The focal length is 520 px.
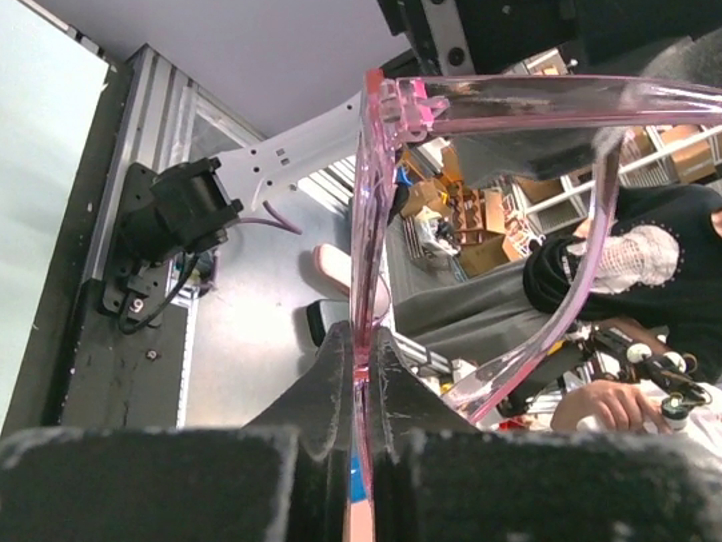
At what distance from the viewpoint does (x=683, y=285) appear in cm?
142.1

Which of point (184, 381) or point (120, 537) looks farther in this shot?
point (184, 381)

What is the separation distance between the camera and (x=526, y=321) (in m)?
1.625

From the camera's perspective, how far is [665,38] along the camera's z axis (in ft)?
0.542

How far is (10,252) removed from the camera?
48.0 centimetres

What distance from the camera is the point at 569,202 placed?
4.059 metres

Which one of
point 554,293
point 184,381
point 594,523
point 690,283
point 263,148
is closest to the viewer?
point 594,523

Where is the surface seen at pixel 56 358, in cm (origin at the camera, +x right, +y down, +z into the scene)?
(-28.2, 8.1, 48.5)

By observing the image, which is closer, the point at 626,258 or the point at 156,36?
the point at 156,36

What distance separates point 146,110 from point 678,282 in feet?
4.613

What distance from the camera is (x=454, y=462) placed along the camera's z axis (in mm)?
33

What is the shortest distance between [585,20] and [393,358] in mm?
132

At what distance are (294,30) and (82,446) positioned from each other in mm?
796

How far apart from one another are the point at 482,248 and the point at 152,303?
10.699 feet

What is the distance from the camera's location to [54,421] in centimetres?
46.0

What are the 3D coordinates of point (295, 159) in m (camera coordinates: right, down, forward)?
(-0.065, -0.111, 0.519)

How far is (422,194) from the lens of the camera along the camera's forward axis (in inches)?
126.93

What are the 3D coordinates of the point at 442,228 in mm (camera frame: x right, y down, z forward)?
(522, -271, 3336)

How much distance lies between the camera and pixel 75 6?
2.201 feet

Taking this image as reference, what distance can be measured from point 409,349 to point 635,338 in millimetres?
797

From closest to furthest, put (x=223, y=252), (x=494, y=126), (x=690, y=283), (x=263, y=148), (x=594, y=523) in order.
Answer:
(x=594, y=523) < (x=494, y=126) < (x=263, y=148) < (x=223, y=252) < (x=690, y=283)

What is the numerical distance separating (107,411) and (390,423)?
0.501 metres
